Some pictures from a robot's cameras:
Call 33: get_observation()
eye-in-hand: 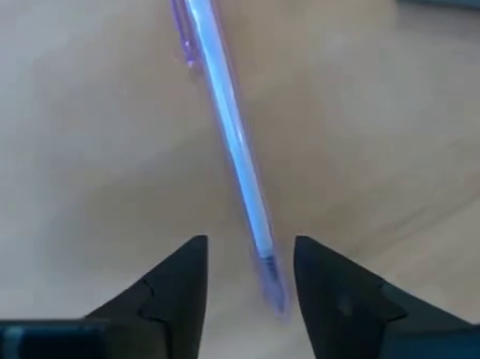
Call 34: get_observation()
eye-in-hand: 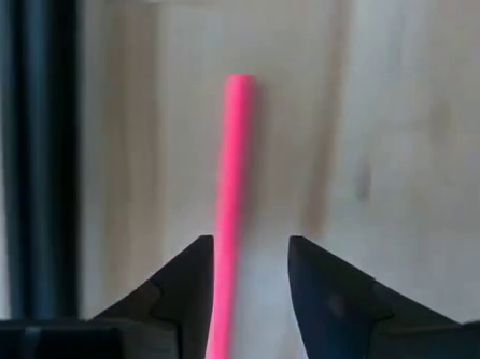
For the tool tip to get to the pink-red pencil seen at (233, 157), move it 7 mm left, 24 mm up and 27 mm forward.
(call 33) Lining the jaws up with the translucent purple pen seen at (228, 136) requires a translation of 9 mm left and 34 mm up.
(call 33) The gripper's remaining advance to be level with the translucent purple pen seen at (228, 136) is 18 mm.
